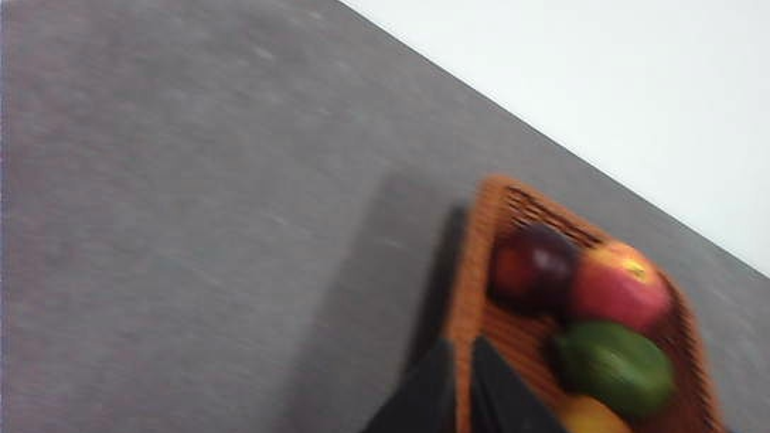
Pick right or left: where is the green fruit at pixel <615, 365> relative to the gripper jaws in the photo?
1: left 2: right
2: right
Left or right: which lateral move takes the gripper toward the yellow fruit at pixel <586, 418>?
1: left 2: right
2: right
